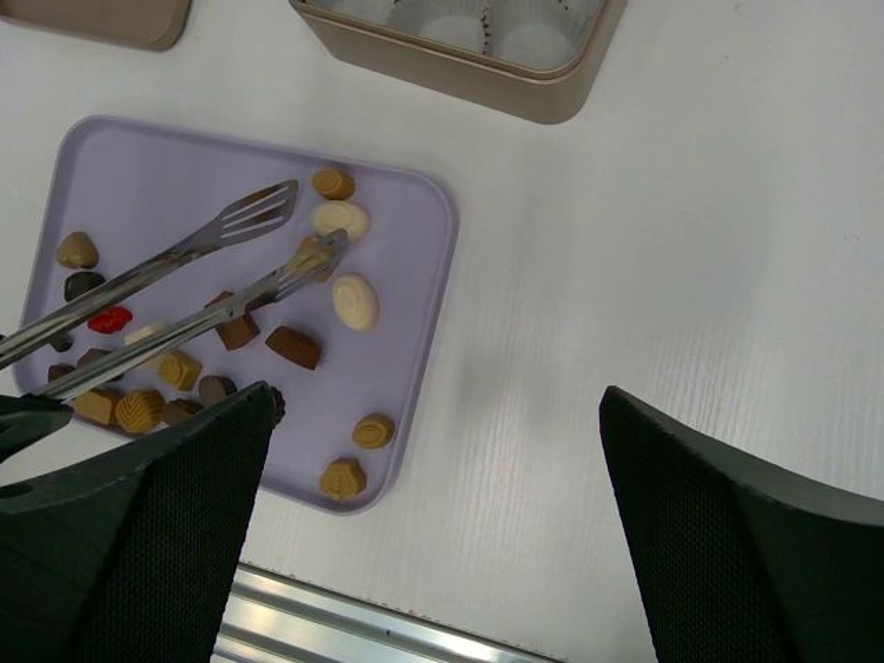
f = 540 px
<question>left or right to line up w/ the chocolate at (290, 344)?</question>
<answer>Left!</answer>
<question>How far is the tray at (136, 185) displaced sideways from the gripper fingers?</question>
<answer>Should be 224 millimetres to the left.</answer>
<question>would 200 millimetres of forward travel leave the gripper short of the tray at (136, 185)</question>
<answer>Yes</answer>
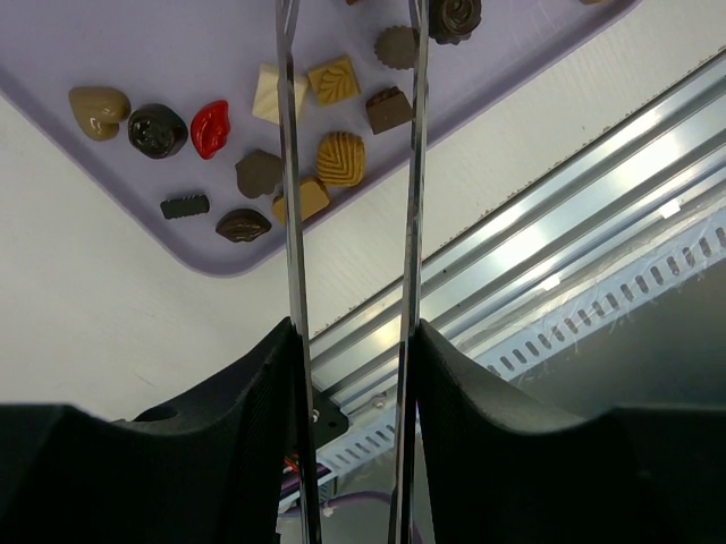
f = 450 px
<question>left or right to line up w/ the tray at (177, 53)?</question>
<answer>Left!</answer>
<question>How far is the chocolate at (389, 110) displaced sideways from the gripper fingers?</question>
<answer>Should be 17 millimetres to the right.</answer>
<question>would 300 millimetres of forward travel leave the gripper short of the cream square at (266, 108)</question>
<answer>No</answer>
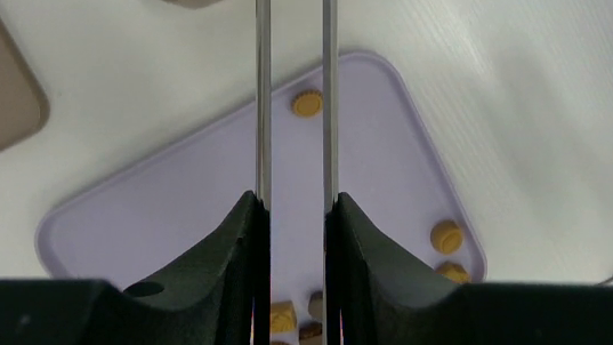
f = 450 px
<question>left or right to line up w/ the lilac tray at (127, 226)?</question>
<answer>Left!</answer>
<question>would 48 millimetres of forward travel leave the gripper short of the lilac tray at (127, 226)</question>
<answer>Yes</answer>
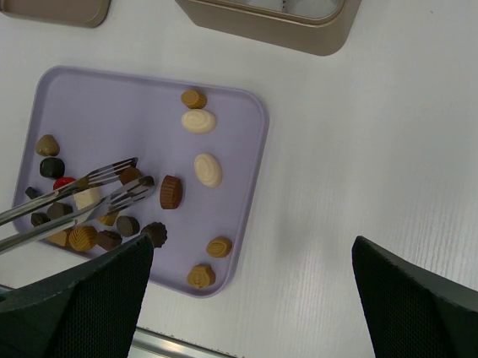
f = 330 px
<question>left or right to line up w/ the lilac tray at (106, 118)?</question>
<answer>Left!</answer>
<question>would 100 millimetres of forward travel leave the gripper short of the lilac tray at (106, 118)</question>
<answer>Yes</answer>
